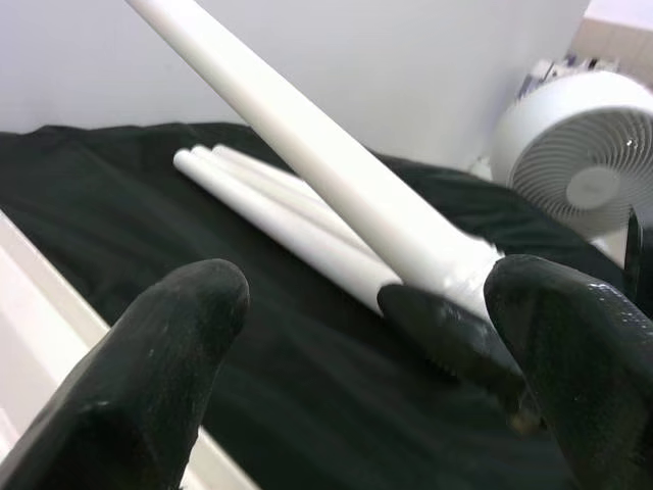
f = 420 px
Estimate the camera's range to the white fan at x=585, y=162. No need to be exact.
0.66 metres
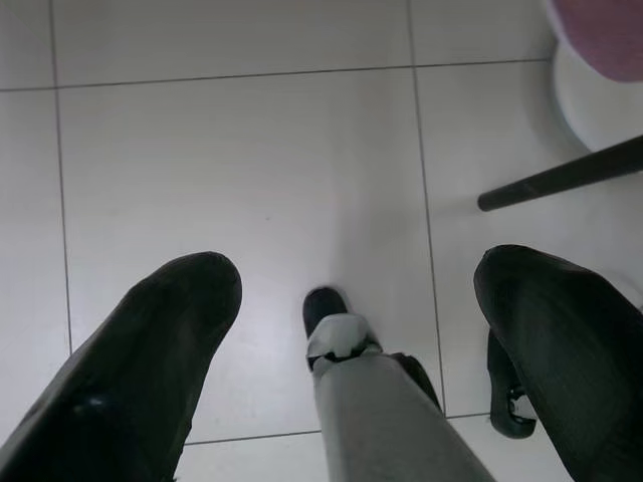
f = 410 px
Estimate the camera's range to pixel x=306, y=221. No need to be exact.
0.63 metres
